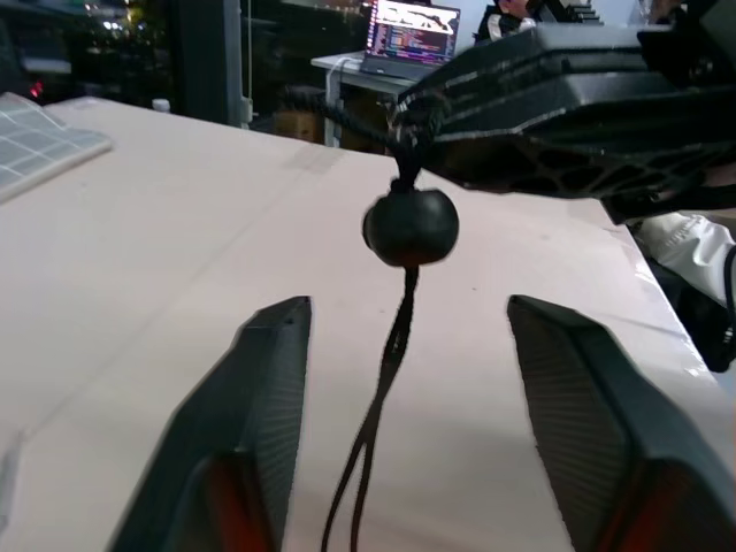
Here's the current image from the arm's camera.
Q1. How far from the camera would you say the surface at (430, 251) is (millimeters)?
A1. 87

Q2. Which object, the surface at (265, 397) or the surface at (712, 142), has more distance to the camera?
A2. surface at (712, 142)

Q3. Does the camera see the surface at (405, 51) at a greater distance than the surface at (657, 144)?
A3. Yes

Q4. Could you estimate how far the surface at (543, 129) is from the camera (millimeters)?
A4. 79

